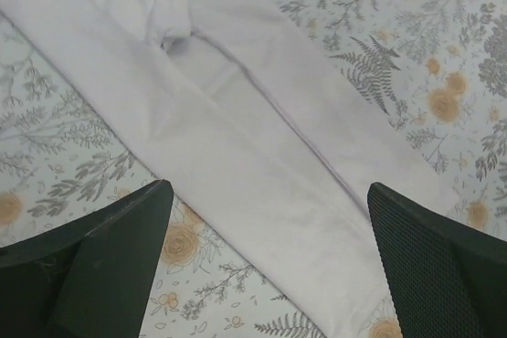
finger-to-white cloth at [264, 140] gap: 24.9 cm
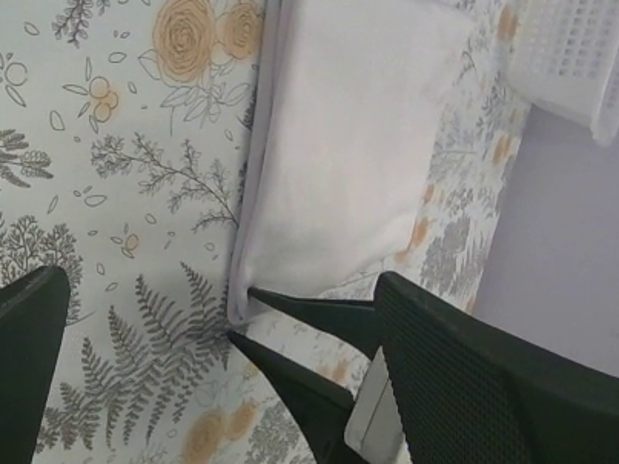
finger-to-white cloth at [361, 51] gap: 24.6 cm
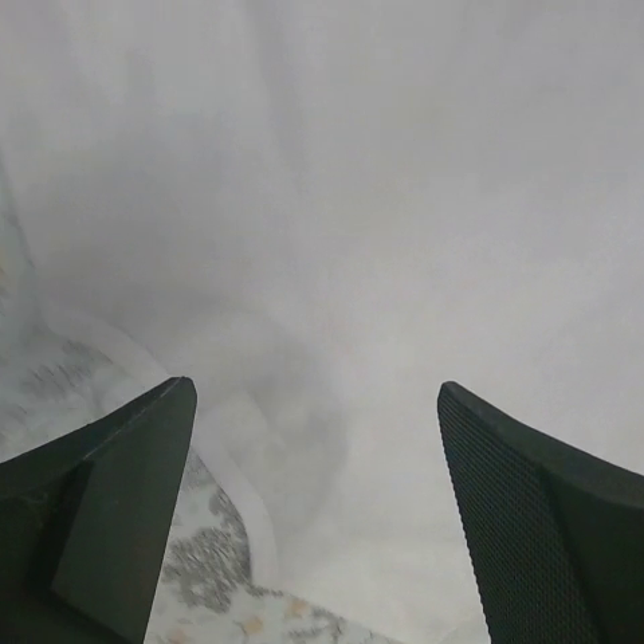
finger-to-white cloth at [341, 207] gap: 11.3 cm
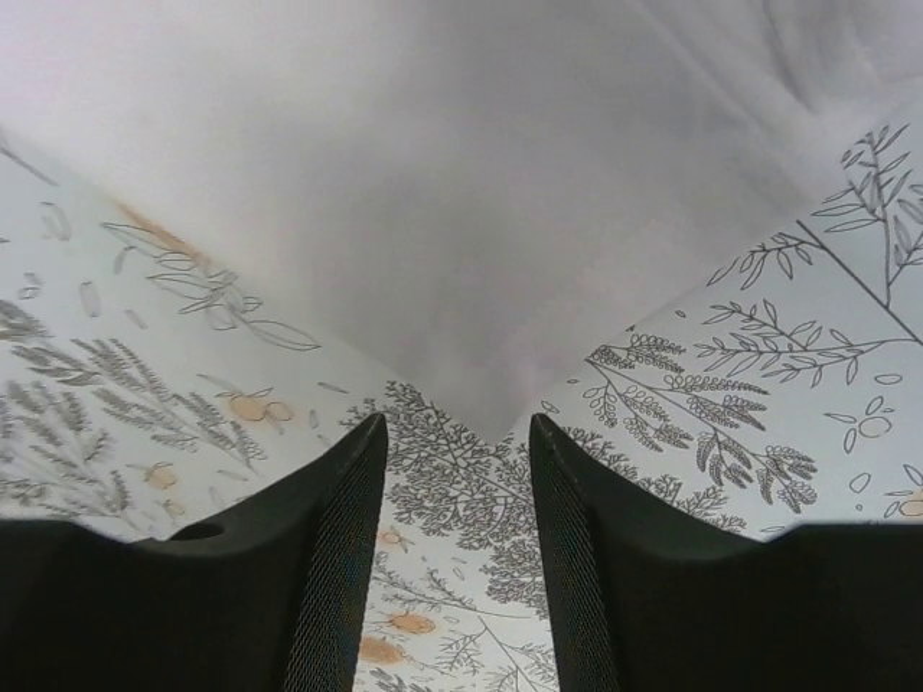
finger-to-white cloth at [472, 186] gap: 6.0 cm
